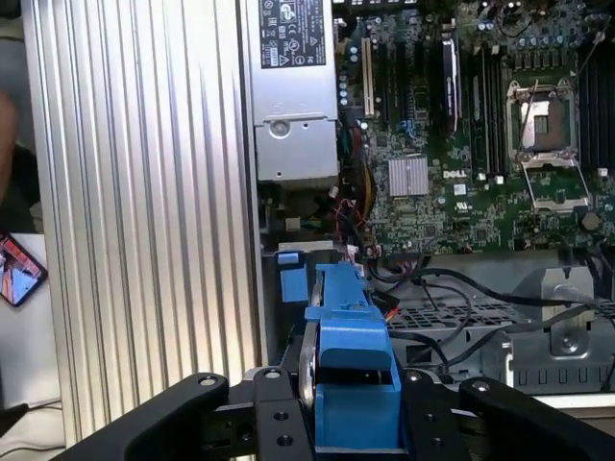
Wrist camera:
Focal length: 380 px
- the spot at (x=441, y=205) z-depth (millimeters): 441
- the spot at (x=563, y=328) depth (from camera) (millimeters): 362
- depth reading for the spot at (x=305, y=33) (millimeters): 294
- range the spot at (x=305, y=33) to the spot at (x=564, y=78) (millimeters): 327
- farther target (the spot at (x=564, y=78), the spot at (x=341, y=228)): spot at (x=564, y=78)
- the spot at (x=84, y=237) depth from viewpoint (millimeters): 482
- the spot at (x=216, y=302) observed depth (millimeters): 478
